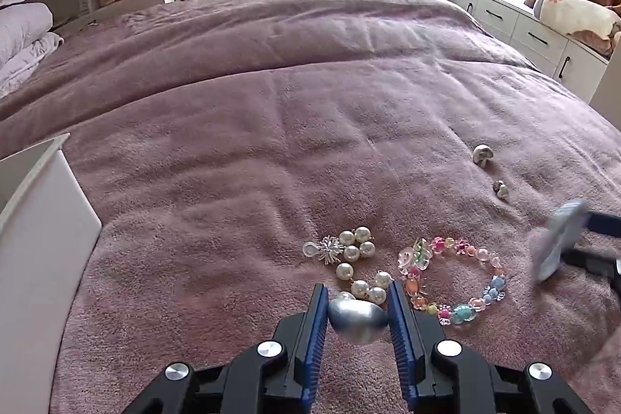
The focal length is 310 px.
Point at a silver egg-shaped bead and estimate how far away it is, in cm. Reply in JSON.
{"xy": [356, 322], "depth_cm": 10.5}
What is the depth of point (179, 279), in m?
0.181
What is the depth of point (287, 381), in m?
0.067
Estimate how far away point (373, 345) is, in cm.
17.0
